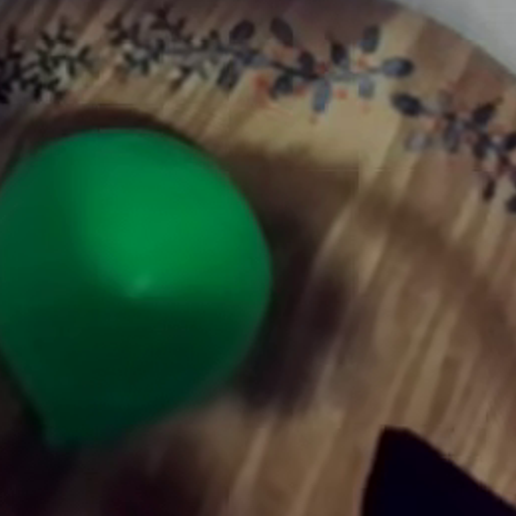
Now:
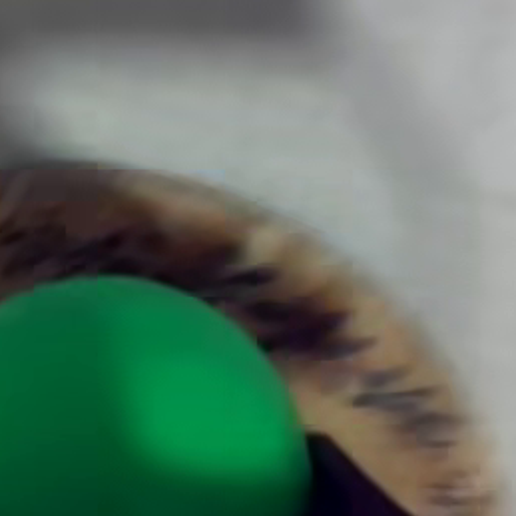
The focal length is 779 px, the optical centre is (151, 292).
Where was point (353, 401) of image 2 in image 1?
[503, 205]
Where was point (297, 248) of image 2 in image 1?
[434, 36]
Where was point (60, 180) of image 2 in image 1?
out of view
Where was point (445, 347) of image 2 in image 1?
out of view
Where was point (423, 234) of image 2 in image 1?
out of view
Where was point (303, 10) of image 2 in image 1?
out of view
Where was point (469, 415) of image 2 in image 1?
out of view
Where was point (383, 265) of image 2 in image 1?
out of view
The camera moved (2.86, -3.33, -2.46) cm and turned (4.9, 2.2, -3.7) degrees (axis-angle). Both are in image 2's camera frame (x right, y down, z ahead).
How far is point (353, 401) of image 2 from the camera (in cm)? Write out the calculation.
Match in image 1: (503, 205)
Lens distortion: too large to triangulate
Estimated depth ~ 22.4 cm
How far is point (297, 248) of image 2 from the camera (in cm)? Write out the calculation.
Match in image 1: (434, 36)
Lens distortion: too large to triangulate
Estimated depth ~ 21.6 cm
